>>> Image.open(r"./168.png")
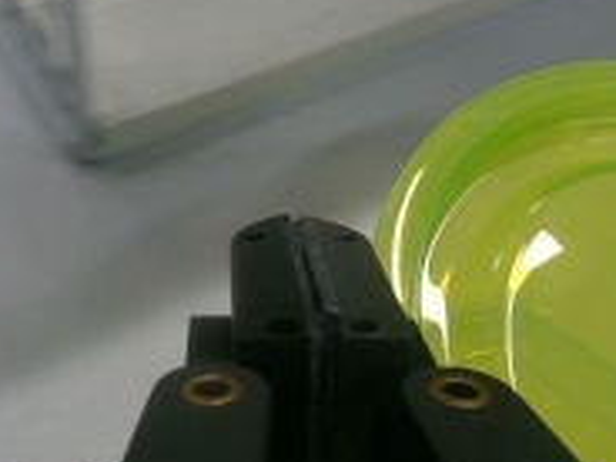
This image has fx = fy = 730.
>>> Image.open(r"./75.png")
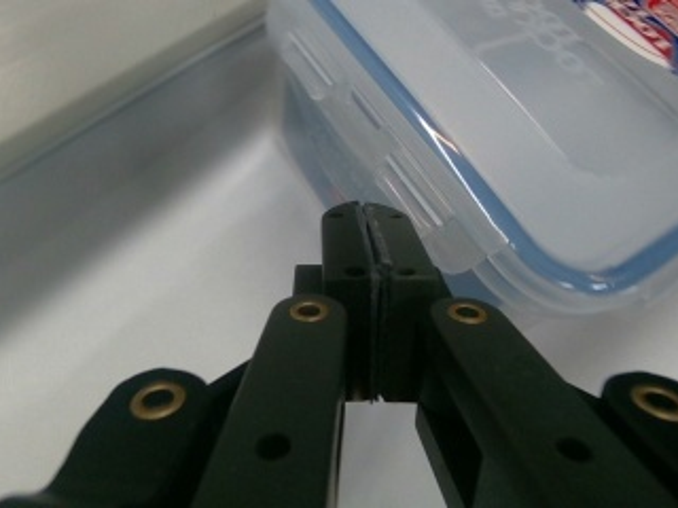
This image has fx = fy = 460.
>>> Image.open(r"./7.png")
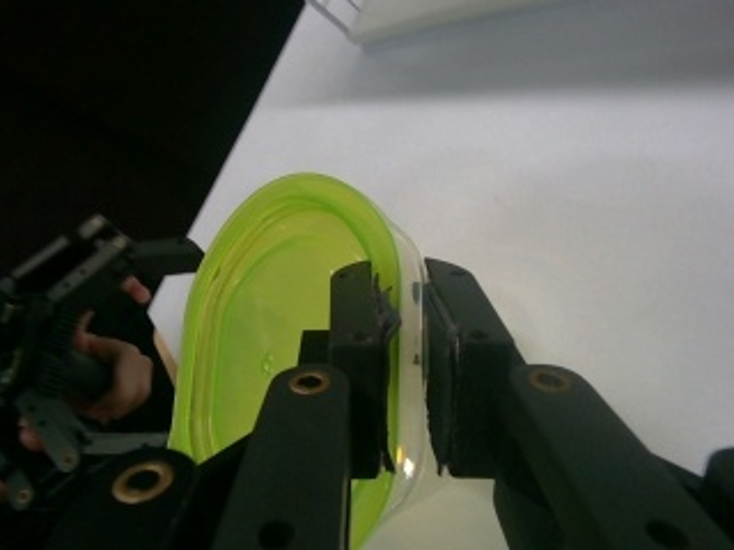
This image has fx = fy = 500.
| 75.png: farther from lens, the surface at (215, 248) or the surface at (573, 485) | the surface at (215, 248) |
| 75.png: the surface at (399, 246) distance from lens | 9.8 cm |
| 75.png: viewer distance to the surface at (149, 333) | 13.2 cm |
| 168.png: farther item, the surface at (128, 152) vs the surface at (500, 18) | the surface at (500, 18) |
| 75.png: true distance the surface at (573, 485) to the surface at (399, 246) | 5.8 cm |
